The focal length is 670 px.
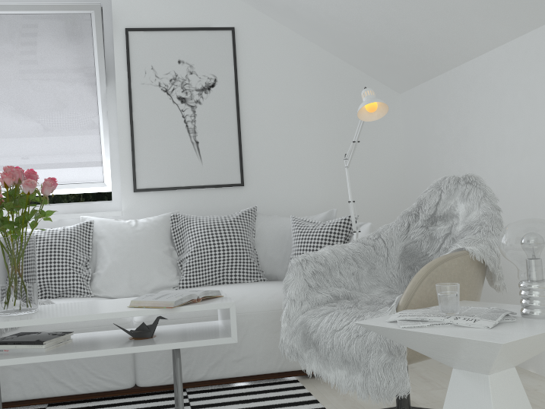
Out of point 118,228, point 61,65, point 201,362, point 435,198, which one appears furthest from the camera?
point 61,65

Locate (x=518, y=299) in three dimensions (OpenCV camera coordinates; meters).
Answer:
(1.23, 0.48, 3.41)

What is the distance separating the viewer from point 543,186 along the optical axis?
3126 mm

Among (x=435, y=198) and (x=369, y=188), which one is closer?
(x=435, y=198)

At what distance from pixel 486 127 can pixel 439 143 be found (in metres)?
0.58

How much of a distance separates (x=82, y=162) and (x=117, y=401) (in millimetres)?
2005

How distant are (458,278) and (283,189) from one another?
2276 mm

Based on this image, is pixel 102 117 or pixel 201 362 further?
pixel 102 117

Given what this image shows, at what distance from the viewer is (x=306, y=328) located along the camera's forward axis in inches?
100

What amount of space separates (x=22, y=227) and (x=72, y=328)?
76 cm

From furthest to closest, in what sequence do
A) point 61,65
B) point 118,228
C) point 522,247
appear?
1. point 61,65
2. point 118,228
3. point 522,247

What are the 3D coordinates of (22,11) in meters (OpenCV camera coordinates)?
(-1.55, -1.20, 4.12)

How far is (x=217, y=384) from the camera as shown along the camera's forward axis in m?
3.37

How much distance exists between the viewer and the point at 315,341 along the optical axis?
2.51 m

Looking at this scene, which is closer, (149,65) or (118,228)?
(118,228)

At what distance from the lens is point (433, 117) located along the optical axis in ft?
13.8

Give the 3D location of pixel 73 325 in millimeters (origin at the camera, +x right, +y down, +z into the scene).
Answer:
(-951, 578, 3234)

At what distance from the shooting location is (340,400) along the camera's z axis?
305 centimetres

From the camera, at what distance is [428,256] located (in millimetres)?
2830

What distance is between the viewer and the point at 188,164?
4.41 m

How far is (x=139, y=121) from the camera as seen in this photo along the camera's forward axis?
171 inches

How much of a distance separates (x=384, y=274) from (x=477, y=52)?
1.45 meters

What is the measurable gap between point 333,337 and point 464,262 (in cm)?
53
